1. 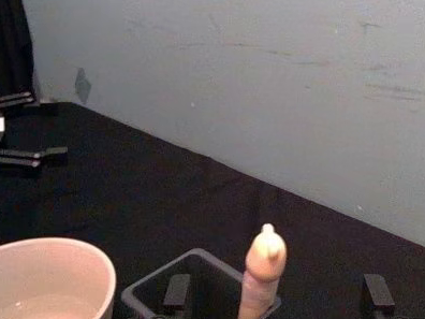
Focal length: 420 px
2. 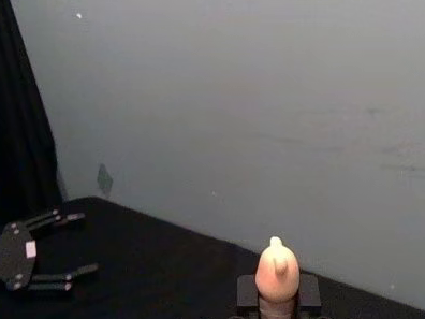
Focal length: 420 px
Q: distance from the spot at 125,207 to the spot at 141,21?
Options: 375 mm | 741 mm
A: 375 mm
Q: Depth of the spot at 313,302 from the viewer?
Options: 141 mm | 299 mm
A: 141 mm
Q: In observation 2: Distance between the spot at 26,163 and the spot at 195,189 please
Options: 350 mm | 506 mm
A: 506 mm
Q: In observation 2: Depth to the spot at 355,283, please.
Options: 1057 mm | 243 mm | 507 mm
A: 507 mm
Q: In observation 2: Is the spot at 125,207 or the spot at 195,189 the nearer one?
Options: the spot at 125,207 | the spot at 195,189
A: the spot at 195,189
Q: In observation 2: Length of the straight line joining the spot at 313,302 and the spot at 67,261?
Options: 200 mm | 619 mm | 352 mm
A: 619 mm
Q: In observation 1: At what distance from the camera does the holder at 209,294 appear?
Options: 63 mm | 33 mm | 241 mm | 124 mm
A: 241 mm
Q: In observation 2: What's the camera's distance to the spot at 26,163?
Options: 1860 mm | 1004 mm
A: 1004 mm
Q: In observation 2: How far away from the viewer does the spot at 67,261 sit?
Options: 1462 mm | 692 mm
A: 692 mm
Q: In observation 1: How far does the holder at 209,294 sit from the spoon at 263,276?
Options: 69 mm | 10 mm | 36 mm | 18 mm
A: 69 mm
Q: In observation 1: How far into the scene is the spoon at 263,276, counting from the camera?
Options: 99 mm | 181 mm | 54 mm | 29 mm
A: 181 mm
